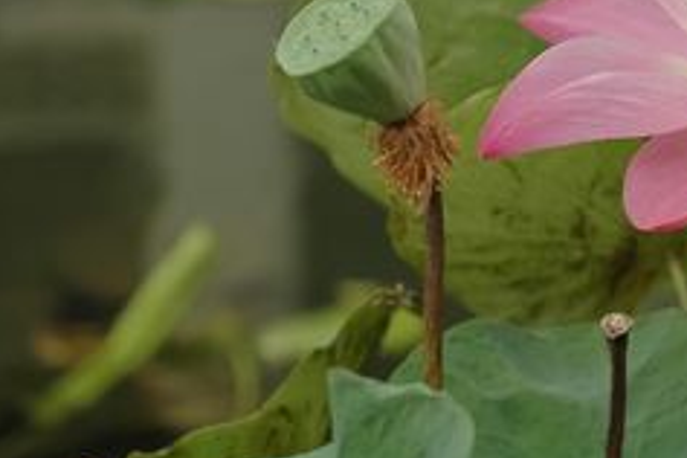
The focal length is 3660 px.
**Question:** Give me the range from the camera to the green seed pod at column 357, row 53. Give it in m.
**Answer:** I'd estimate 1.114 meters.

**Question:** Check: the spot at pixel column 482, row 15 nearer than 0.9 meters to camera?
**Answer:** No.

